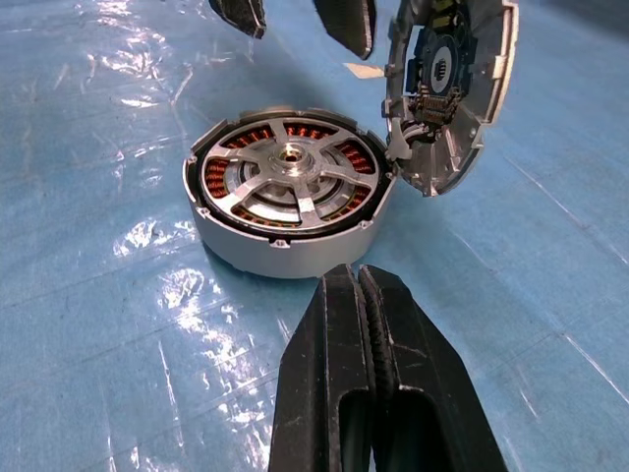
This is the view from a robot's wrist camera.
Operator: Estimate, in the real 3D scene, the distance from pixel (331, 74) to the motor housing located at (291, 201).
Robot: Estimated: 199 mm.
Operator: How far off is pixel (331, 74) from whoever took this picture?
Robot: Pixel (331, 74) sits about 323 mm away.
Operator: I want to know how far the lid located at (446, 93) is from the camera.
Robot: It's roughly 146 mm from the lens.
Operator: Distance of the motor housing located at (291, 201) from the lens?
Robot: Looks like 167 mm.
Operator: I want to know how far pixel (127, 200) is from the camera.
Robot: 211 mm or so.
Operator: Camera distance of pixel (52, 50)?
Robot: That's 315 mm.
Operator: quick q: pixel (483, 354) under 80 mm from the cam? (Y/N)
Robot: N
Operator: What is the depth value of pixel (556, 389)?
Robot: I'd estimate 154 mm.
